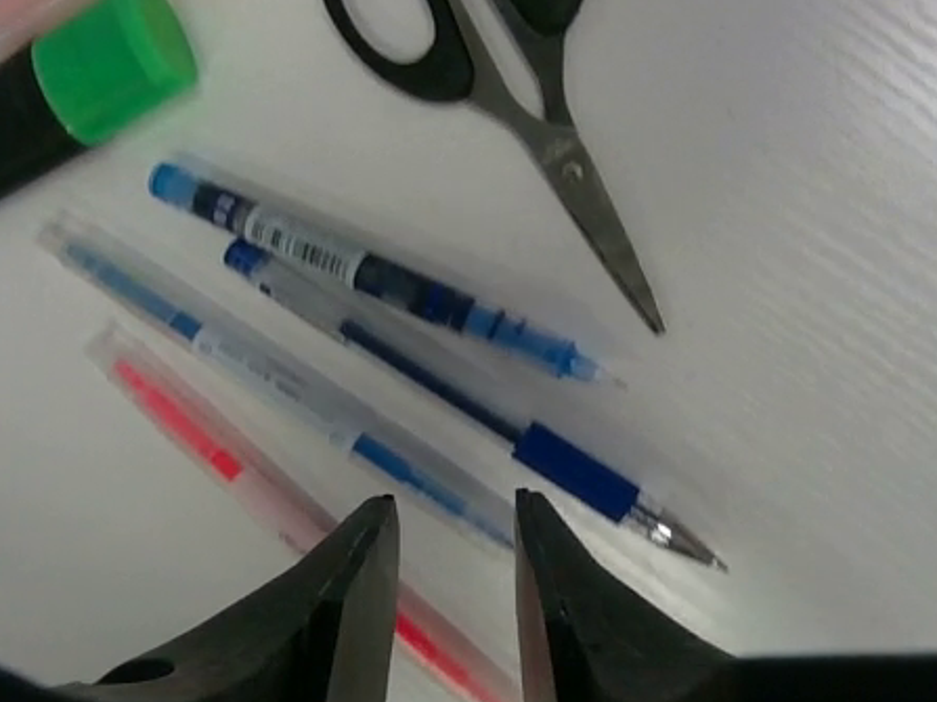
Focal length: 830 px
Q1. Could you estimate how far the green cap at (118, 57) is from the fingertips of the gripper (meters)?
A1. 0.128 meters

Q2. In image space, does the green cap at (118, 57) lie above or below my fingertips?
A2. Above

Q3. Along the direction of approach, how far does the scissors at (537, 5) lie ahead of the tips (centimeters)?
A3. 8.9 centimeters

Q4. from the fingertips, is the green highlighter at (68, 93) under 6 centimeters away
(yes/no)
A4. No

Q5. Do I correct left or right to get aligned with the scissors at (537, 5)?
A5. Right

